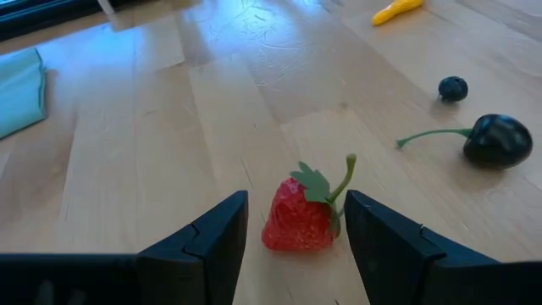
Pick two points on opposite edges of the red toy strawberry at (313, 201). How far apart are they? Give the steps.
Physical span ≈ 2.6 cm
Endpoints: (275, 193), (335, 206)
Apparent span = √((335 - 275)² + (206 - 193)²) = 61 px
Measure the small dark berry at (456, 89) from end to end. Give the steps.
Physical span ≈ 1.5 cm
Endpoints: (439, 89), (467, 89)
Apparent span = 467 - 439 = 28 px
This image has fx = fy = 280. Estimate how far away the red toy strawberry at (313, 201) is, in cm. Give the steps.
Distance = focal length · physical span / apparent span = 280 · 2.6 / 61 = 11.9 cm
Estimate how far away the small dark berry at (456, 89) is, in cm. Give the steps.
Distance = focal length · physical span / apparent span = 280 · 1.5 / 28 = 15.0 cm
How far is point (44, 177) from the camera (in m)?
0.181
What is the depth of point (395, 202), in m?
0.133
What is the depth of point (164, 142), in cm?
18.4
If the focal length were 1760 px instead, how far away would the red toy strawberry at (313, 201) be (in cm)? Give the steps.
Distance = focal length · physical span / apparent span = 1760 · 2.6 / 61 = 75.0 cm
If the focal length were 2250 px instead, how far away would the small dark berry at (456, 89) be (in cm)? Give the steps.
Distance = focal length · physical span / apparent span = 2250 · 1.5 / 28 = 120.5 cm
